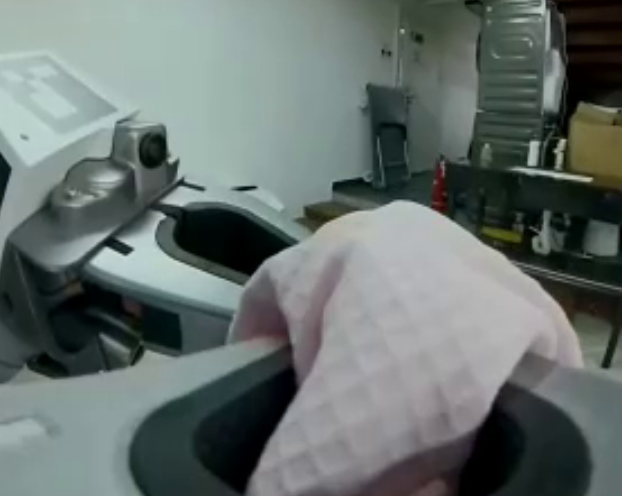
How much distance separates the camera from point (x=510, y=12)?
161.5 cm.
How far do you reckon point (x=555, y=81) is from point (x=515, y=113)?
37.0 cm.
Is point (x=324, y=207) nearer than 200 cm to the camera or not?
No.
